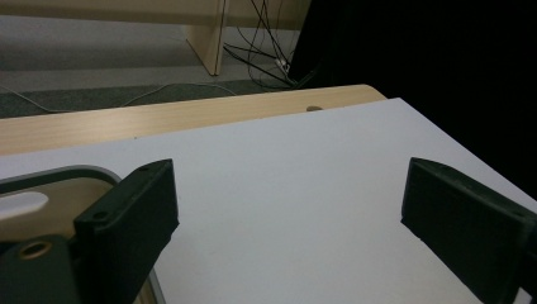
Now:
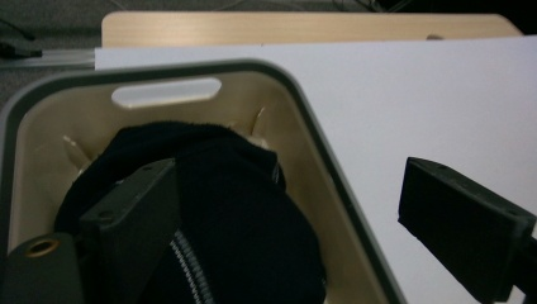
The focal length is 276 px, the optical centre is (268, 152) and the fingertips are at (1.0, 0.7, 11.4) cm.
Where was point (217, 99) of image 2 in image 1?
[47, 210]
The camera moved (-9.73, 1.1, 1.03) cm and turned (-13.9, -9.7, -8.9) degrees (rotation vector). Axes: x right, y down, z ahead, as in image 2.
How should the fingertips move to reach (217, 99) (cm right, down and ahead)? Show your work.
Match in image 1: (47, 210)
Lens distortion: small
Without the rotation = (47, 210) rotated by (13.9, 9.7, 8.9) degrees = (116, 112)
Shift in x = 116 - 217 = -101 px
Pixels from centre = 116 - 268 = -152 px
Depth = (focal length * move right - pixels from centre * move ahead) / shift = (276 * (-9.73) - (-152) * 1.03) / (-101) = (-2685.48 - (-156.56)) / (-101) = -2528.92 / (-101) = 25.0 cm
Right of the camera = (x - centre x) * depth / focal length = (217 - 268) * 25.0 / 276 = -4.6 cm
Down from the camera = (y - centre y) * depth / focal length = (99 - 152) * 25.0 / 276 = -4.8 cm
Offset = (right, down, depth) - fingertips = (-4.6, -4.8, 25.0) - (1.0, 0.7, 11.4) = (-5.6, -5.5, 13.6) cm
Would the fingertips close on that exact spot? no
